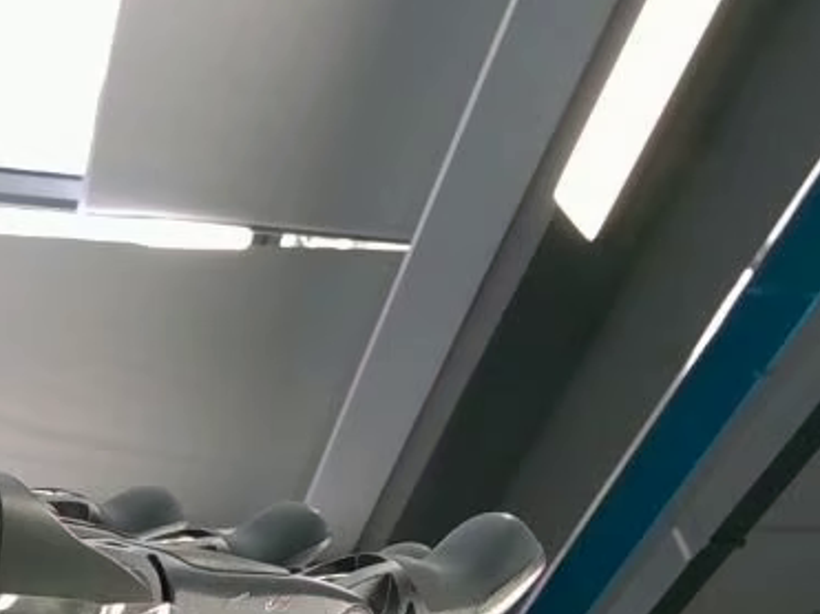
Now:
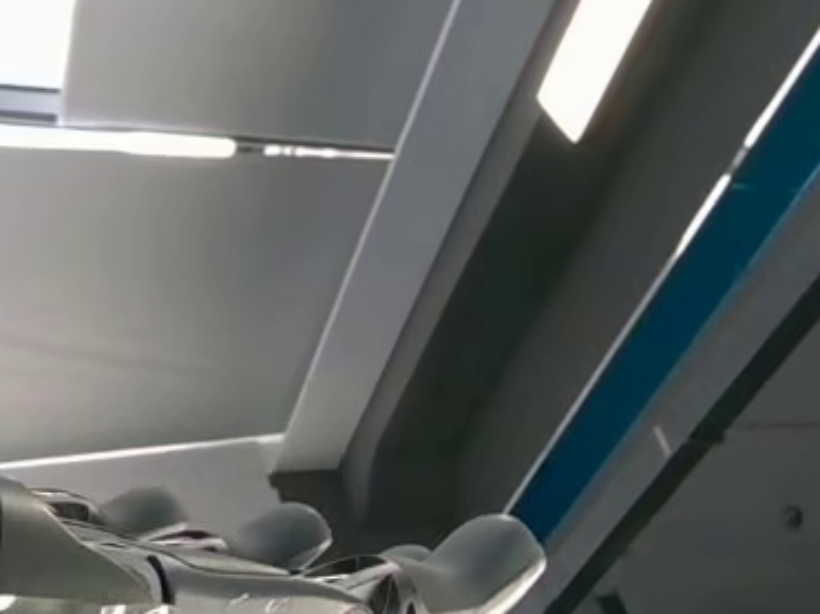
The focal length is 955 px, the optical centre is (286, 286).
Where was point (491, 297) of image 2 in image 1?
[506, 390]
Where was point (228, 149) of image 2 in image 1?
[244, 240]
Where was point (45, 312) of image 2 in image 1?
[58, 397]
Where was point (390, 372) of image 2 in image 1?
[403, 464]
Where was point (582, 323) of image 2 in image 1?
[598, 419]
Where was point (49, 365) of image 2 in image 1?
[60, 450]
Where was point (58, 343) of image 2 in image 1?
[70, 428]
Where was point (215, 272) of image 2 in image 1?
[229, 360]
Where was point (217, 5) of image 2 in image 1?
[238, 99]
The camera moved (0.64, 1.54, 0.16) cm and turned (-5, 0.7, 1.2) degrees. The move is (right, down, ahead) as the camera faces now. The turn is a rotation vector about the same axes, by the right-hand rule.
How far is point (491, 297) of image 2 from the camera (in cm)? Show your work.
Same point in image 1: (506, 390)
Lens distortion: small
Without the rotation = (506, 390) rotated by (5, -0.7, -1.2) degrees = (494, 302)
Parallax in y = 302 - 297 = 5 px, too small to triangulate
Depth by eye ~ 289.6 cm
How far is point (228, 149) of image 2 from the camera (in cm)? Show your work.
Same point in image 1: (244, 240)
Lens distortion: small
Without the rotation = (244, 240) rotated by (5, -0.7, -1.2) degrees = (230, 157)
Parallax in y = 157 - 149 = 8 px, too small to triangulate
Depth by eye ~ 241.1 cm
